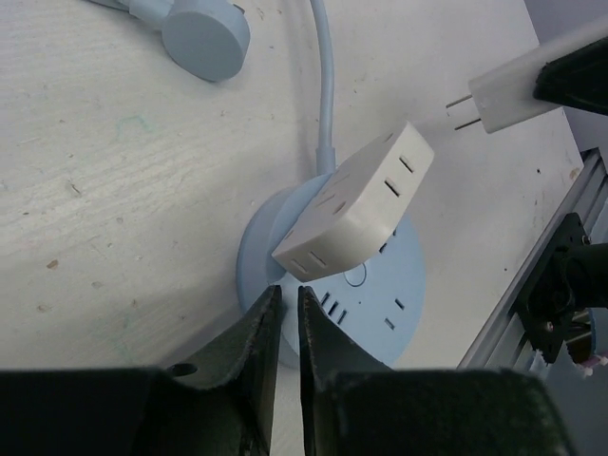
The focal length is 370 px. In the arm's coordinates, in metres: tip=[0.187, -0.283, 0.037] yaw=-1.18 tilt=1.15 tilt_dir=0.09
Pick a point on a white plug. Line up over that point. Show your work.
White plug: pixel (347, 223)
Spot straight below the gripper: (284, 292)
Offset right in the image ≈ -0.007 m, after correcting for the viewing angle (in raw pixels, the point is right of the landing spot)
Offset up in the image ≈ 0.019 m
Image right, in the arm's axes = (cos(yaw), sin(yaw)) = (cos(-1.18), sin(-1.18)) = (0.381, -0.925)
Image up, in the arm's axes = (-sin(yaw), cos(yaw)) = (0.925, 0.381)
Move = offset right · image right + offset up · image up = -0.007 · (0.381, -0.925) + 0.019 · (0.925, 0.381) = (0.015, 0.014) m
Goal = tip + move = (0.187, -0.283) + (0.015, 0.014) = (0.202, -0.269) m
Distance to move = √(0.015² + 0.014²) = 0.021 m
Lined up before the move (within 0.02 m)? 0.021 ≥ 0.02, so no
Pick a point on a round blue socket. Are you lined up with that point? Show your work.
Round blue socket: pixel (374, 301)
Spot straight below the gripper: (284, 292)
Offset right in the image ≈ 0.055 m
Offset up in the image ≈ -0.002 m
Image right, in the arm's axes = (cos(yaw), sin(yaw)) = (cos(-1.18), sin(-1.18)) = (0.381, -0.925)
Image up, in the arm's axes = (-sin(yaw), cos(yaw)) = (0.925, 0.381)
Move = offset right · image right + offset up · image up = 0.055 · (0.381, -0.925) + (-0.002) · (0.925, 0.381) = (0.019, -0.052) m
Goal = tip + move = (0.187, -0.283) + (0.019, -0.052) = (0.206, -0.335) m
Distance to move = √(0.019² + (-0.052)²) = 0.055 m
Lined up (within 0.02 m)? 0.055 ≥ 0.02, so no
